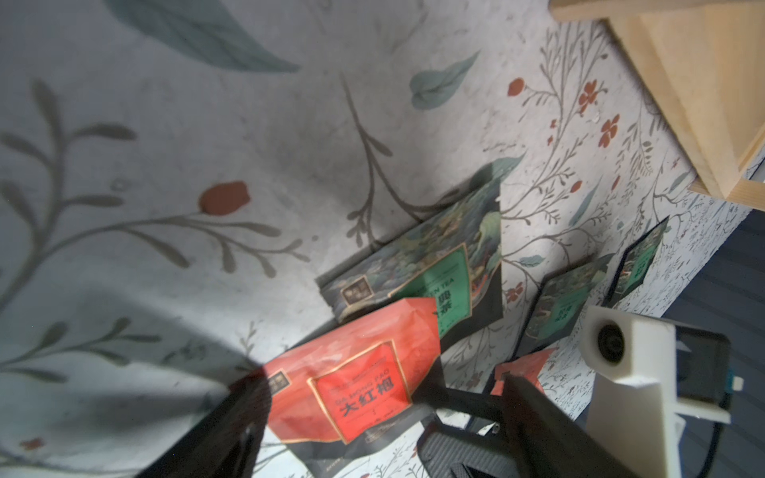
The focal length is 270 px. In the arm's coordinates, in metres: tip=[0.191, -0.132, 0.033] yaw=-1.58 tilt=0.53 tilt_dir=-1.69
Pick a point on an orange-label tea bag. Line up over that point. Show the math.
Orange-label tea bag: pixel (355, 373)
Spot straight below the gripper: (360, 351)
Gap right in the image ≈ -0.003 m
Gap up in the image ≈ -0.011 m
Image right, in the arm's axes = (cos(yaw), sin(yaw)) = (cos(-1.58), sin(-1.58)) = (-0.009, -1.000)
Image up, in the arm's axes = (-sin(yaw), cos(yaw)) = (1.000, -0.009)
Move = gap right × image right + gap up × image up = -0.003 × (-0.009, -1.000) + (-0.011) × (1.000, -0.009) = (-0.011, 0.003) m
Target = tip + move = (0.191, -0.132) + (-0.011, 0.003) = (0.180, -0.129) m
Length of the move = √((-0.011)² + 0.003²) = 0.011 m
Lined up already (within 0.02 m)? 0.011 < 0.02, so yes
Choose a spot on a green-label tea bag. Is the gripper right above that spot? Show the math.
Green-label tea bag: pixel (417, 269)
Spot straight below the gripper: (360, 351)
Gap right in the image ≈ 0.027 m
Gap up in the image ≈ 0.028 m
Image right, in the arm's axes = (cos(yaw), sin(yaw)) = (cos(-1.58), sin(-1.58)) = (-0.009, -1.000)
Image up, in the arm's axes = (-sin(yaw), cos(yaw)) = (1.000, -0.009)
Move = gap right × image right + gap up × image up = 0.027 × (-0.009, -1.000) + 0.028 × (1.000, -0.009) = (0.028, -0.027) m
Target = tip + move = (0.191, -0.132) + (0.028, -0.027) = (0.219, -0.159) m
Length of the move = √(0.028² + (-0.027)²) = 0.039 m
Lined up (within 0.02 m)? 0.039 ≥ 0.02, so no
